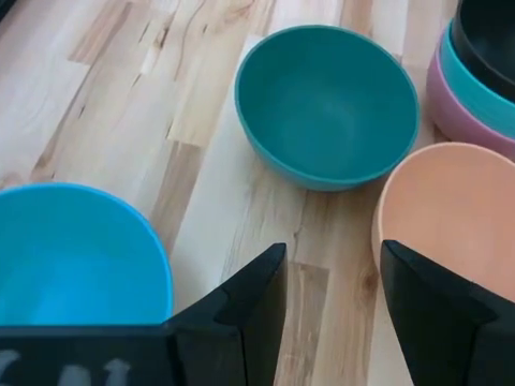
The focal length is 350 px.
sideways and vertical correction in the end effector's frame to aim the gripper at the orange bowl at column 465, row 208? Right by 13.7 centimeters, down by 6.1 centimeters
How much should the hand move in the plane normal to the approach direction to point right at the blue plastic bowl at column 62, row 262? Left by 18.4 centimeters, down by 7.6 centimeters
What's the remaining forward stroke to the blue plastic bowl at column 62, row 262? 12.3 centimeters
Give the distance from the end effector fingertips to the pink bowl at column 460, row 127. 25.8 centimeters
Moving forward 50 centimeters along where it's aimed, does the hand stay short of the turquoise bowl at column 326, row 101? No
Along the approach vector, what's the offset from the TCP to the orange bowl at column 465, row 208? 19.3 centimeters
